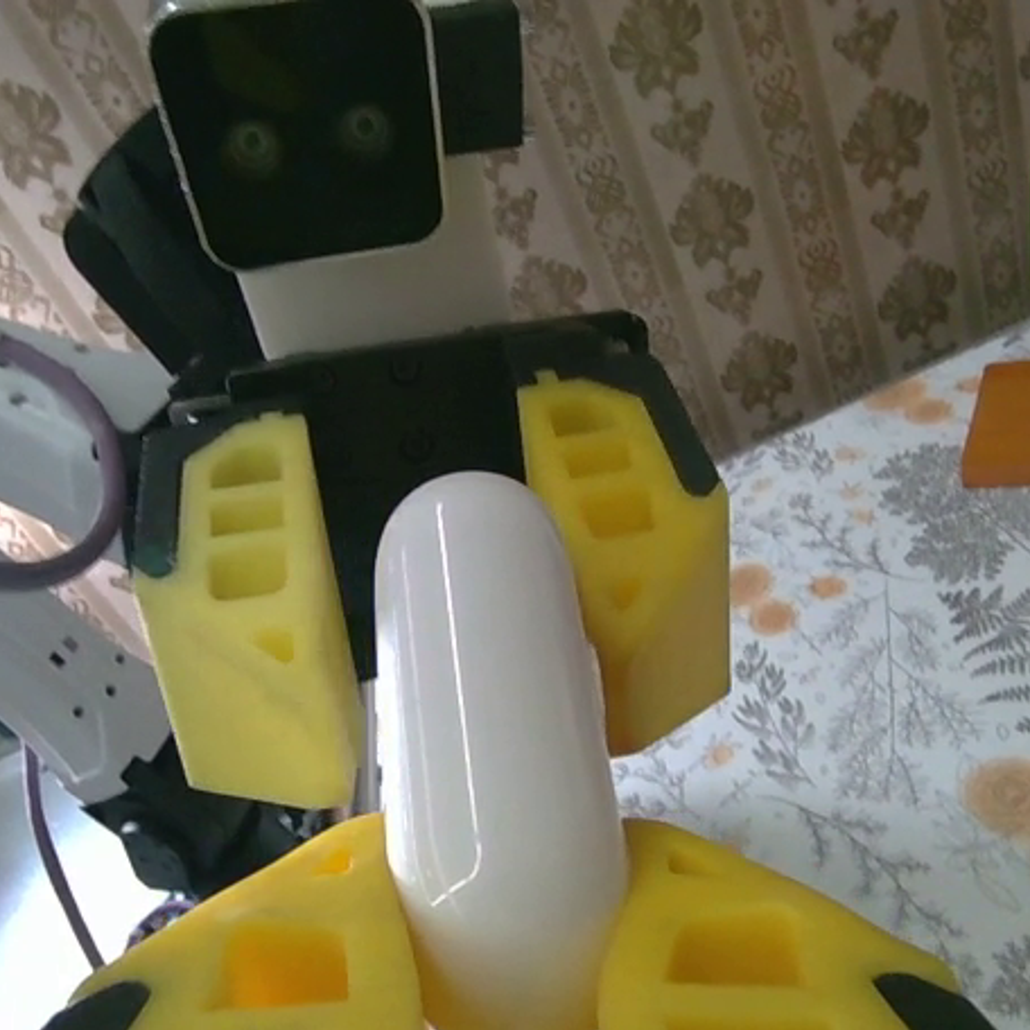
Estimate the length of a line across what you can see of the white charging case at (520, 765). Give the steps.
Real size ≈ 2.1 cm
Endpoints: (377, 788), (609, 751)
Size in the image = √((609 − 377)² + (788 − 751)²) = 235 px
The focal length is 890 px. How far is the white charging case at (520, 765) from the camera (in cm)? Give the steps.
Distance = focal length × real size ÷ size in the image = 890 × 2.1 ÷ 235 = 8.0 cm
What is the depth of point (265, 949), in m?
0.068
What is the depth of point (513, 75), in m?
0.149
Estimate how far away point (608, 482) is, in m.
0.131
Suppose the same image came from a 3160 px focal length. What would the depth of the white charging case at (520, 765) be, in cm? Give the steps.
Distance = focal length × real size ÷ size in the image = 3160 × 2.1 ÷ 235 = 28.2 cm
